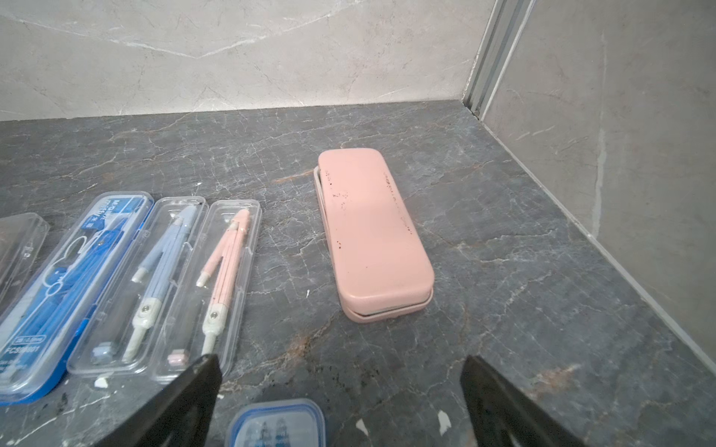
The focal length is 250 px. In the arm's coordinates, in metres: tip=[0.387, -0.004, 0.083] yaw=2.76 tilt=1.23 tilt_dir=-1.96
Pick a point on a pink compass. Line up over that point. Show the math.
Pink compass: at (221, 279)
Going straight down, the gripper lands at: (347, 407)
Error right in the picture ~ -0.099 m
Error up in the picture ~ 0.075 m
Picture right, in the arm's axes = (cos(yaw), sin(yaw)) = (cos(2.76), sin(2.76)) = (-0.928, 0.372)
Picture up, in the arm's axes = (-sin(yaw), cos(yaw)) = (-0.372, -0.928)
Move = error right * picture right + error up * picture up = -0.099 * (-0.928, 0.372) + 0.075 * (-0.372, -0.928) = (0.064, -0.106) m
Goal = tip + move = (0.387, -0.004) + (0.064, -0.106) = (0.451, -0.110) m
Distance to move = sqrt(0.064**2 + (-0.106)**2) = 0.124 m
Lined up before the move (within 0.02 m)? 0.124 >= 0.02, so no
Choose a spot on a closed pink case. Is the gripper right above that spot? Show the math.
Closed pink case: at (372, 232)
Going straight down, the gripper lands at: (347, 407)
Error right in the picture ~ 0.018 m
Error up in the picture ~ 0.104 m
Picture right, in the arm's axes = (cos(yaw), sin(yaw)) = (cos(2.76), sin(2.76)) = (-0.928, 0.372)
Picture up, in the arm's axes = (-sin(yaw), cos(yaw)) = (-0.372, -0.928)
Move = error right * picture right + error up * picture up = 0.018 * (-0.928, 0.372) + 0.104 * (-0.372, -0.928) = (-0.055, -0.090) m
Goal = tip + move = (0.387, -0.004) + (-0.055, -0.090) = (0.332, -0.094) m
Distance to move = sqrt((-0.055)**2 + (-0.090)**2) = 0.105 m
Lined up (within 0.02 m)? 0.105 >= 0.02, so no
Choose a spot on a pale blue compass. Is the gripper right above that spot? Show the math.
Pale blue compass: at (155, 279)
Going straight down, the gripper lands at: (347, 407)
Error right in the picture ~ -0.148 m
Error up in the picture ~ 0.073 m
Picture right, in the arm's axes = (cos(yaw), sin(yaw)) = (cos(2.76), sin(2.76)) = (-0.928, 0.372)
Picture up, in the arm's axes = (-sin(yaw), cos(yaw)) = (-0.372, -0.928)
Move = error right * picture right + error up * picture up = -0.148 * (-0.928, 0.372) + 0.073 * (-0.372, -0.928) = (0.110, -0.123) m
Goal = tip + move = (0.387, -0.004) + (0.110, -0.123) = (0.497, -0.127) m
Distance to move = sqrt(0.110**2 + (-0.123)**2) = 0.165 m
Lined up (within 0.02 m)? 0.165 >= 0.02, so no
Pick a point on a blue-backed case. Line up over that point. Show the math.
Blue-backed case: at (69, 291)
Going straight down, the gripper lands at: (347, 407)
Error right in the picture ~ -0.202 m
Error up in the picture ~ 0.061 m
Picture right, in the arm's axes = (cos(yaw), sin(yaw)) = (cos(2.76), sin(2.76)) = (-0.928, 0.372)
Picture up, in the arm's axes = (-sin(yaw), cos(yaw)) = (-0.372, -0.928)
Move = error right * picture right + error up * picture up = -0.202 * (-0.928, 0.372) + 0.061 * (-0.372, -0.928) = (0.165, -0.132) m
Goal = tip + move = (0.387, -0.004) + (0.165, -0.132) = (0.552, -0.136) m
Distance to move = sqrt(0.165**2 + (-0.132)**2) = 0.211 m
Lined up before the move (within 0.02 m)? 0.211 >= 0.02, so no
